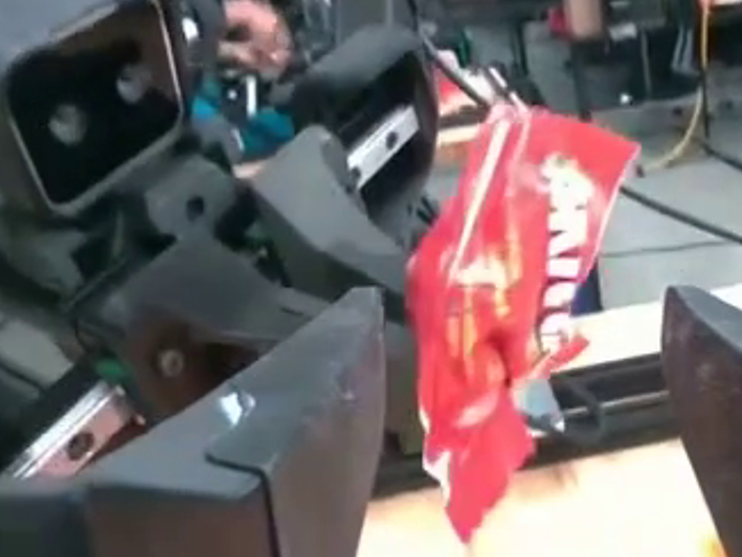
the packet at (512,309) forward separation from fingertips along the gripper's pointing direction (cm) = 2.4
